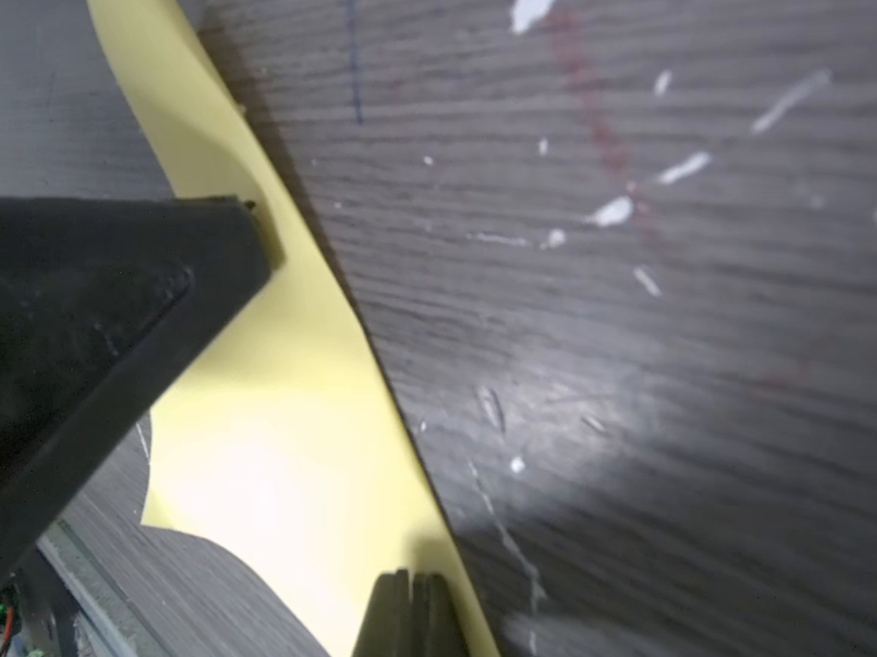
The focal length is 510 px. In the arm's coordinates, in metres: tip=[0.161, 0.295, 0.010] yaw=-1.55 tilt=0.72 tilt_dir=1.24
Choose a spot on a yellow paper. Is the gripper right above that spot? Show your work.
Yellow paper: pixel (284, 461)
Going straight down, the gripper lands at: (434, 593)
Error right in the picture ~ -0.043 m
Error up in the picture ~ 0.012 m
Picture right, in the arm's axes = (cos(yaw), sin(yaw)) = (cos(-1.55), sin(-1.55)) = (0.021, -1.000)
Picture up, in the arm's axes = (-sin(yaw), cos(yaw)) = (1.000, 0.021)
Move = error right * picture right + error up * picture up = -0.043 * (0.021, -1.000) + 0.012 * (1.000, 0.021) = (0.011, 0.043) m
New position = tip + move = (0.161, 0.295) + (0.011, 0.043) = (0.172, 0.338) m
Length of the move = sqrt(0.011**2 + 0.043**2) = 0.044 m
Lined up (within 0.02 m)? 0.044 >= 0.02, so no
